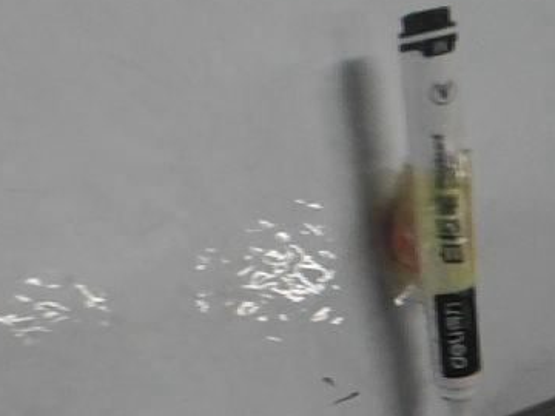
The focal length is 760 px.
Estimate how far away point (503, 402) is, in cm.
27.9
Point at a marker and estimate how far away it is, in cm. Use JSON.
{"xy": [427, 42], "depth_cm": 20.5}
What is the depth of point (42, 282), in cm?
19.7
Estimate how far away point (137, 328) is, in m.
0.210
